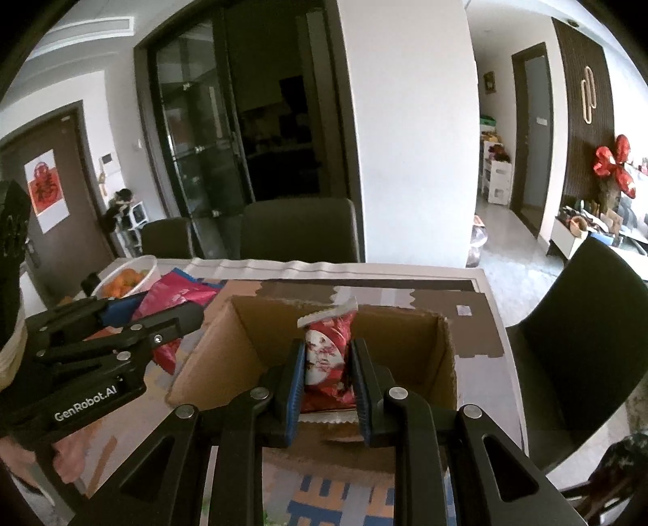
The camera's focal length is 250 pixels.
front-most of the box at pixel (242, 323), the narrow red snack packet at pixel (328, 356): narrow red snack packet
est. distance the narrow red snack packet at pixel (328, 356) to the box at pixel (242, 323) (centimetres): 21.3
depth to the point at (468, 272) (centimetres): 50.2
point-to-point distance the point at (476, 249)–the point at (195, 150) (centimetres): 217.3
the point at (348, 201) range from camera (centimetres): 65.5
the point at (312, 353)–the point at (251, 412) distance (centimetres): 4.8
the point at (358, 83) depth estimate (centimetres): 88.8
